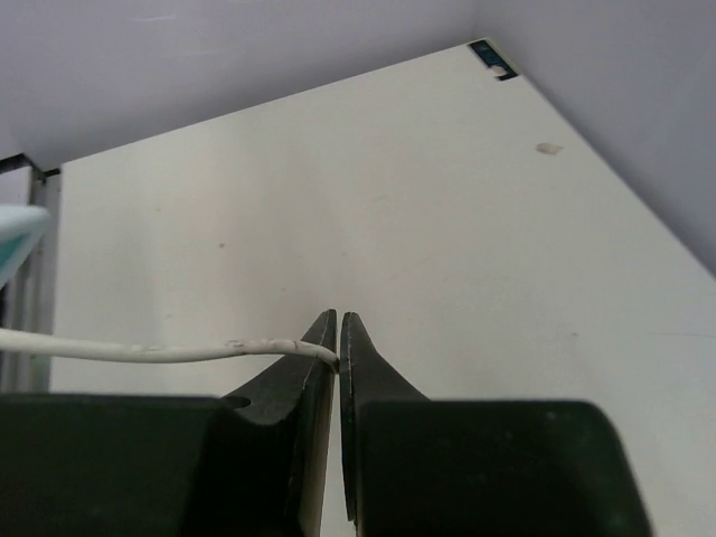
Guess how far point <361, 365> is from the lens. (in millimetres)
around 97 millimetres
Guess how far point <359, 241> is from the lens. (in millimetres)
around 524 millimetres
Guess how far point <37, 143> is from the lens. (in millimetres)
around 650 millimetres
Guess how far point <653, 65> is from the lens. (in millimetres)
around 455 millimetres
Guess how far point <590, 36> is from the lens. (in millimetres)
around 522 millimetres
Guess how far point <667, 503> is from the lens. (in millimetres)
around 353 millimetres
